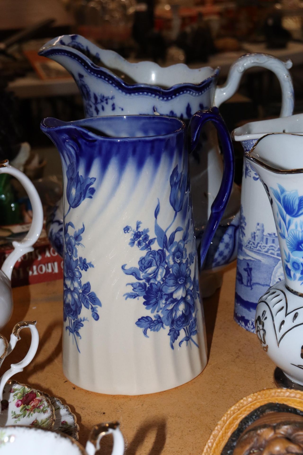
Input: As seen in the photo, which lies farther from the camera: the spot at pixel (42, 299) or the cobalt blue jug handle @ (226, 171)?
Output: spot at pixel (42, 299)
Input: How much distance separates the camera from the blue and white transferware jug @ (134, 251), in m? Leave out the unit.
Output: 0.609
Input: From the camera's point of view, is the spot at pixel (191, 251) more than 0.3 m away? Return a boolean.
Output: true
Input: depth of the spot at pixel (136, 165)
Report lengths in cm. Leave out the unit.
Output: 59.3
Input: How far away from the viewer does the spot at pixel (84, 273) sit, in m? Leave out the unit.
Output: 0.623
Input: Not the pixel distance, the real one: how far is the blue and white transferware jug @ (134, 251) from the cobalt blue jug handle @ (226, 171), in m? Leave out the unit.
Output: 0.112
